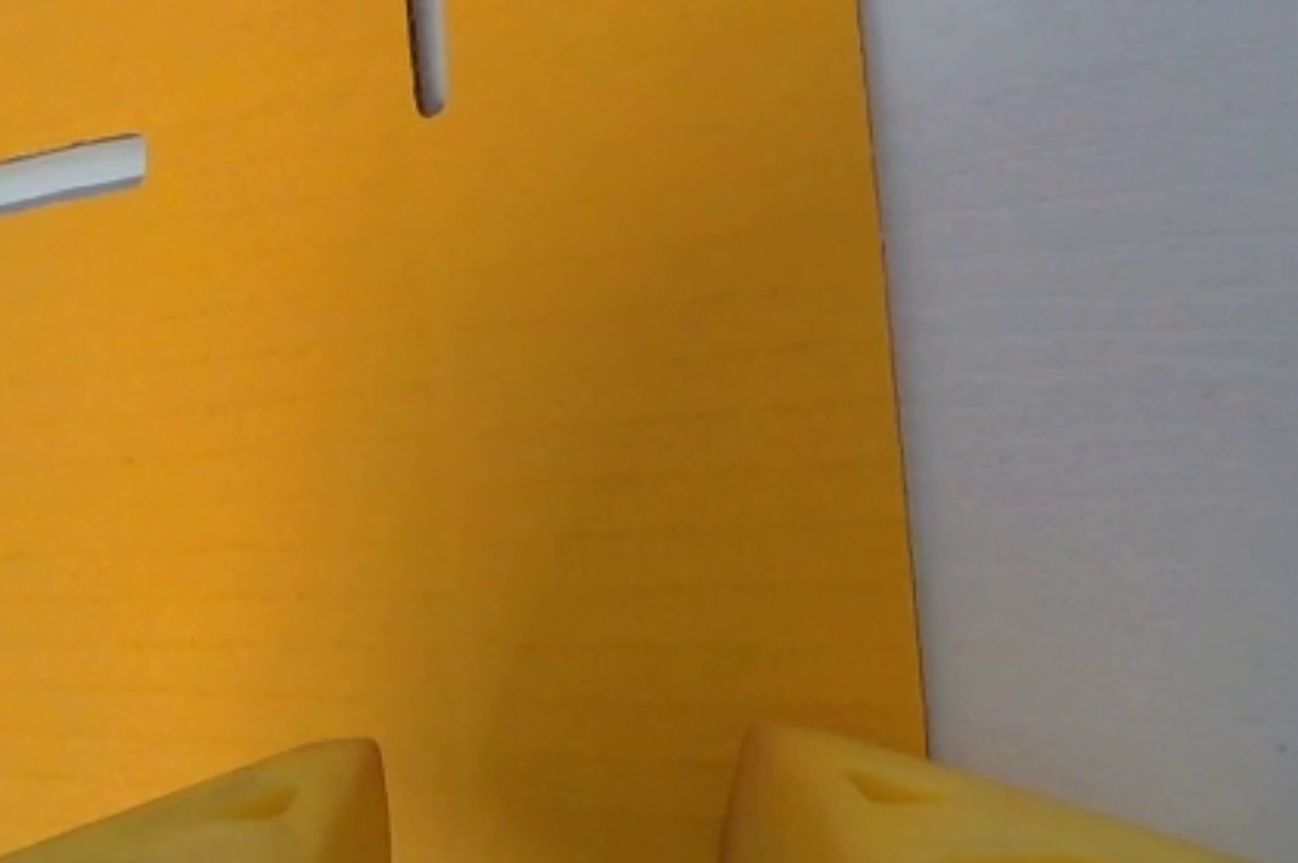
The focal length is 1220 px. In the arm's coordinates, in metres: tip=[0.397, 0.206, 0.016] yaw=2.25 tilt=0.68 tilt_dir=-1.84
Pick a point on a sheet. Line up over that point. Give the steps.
Sheet: pixel (281, 402)
Spot straight below the gripper: (609, 773)
Gap right in the picture ~ -0.033 m
Gap up in the picture ~ 0.031 m
Picture right, in the arm's axes = (cos(yaw), sin(yaw)) = (cos(2.25), sin(2.25)) = (-0.628, 0.778)
Picture up, in the arm's axes = (-sin(yaw), cos(yaw)) = (-0.778, -0.628)
Move = gap right * picture right + gap up * picture up = -0.033 * (-0.628, 0.778) + 0.031 * (-0.778, -0.628) = (-0.003, -0.045) m
New position = tip + move = (0.397, 0.206) + (-0.003, -0.045) = (0.394, 0.161) m
Length of the move = sqrt((-0.003)**2 + (-0.045)**2) = 0.045 m
Lined up before moving (within 0.02 m)? 0.045 >= 0.02, so no
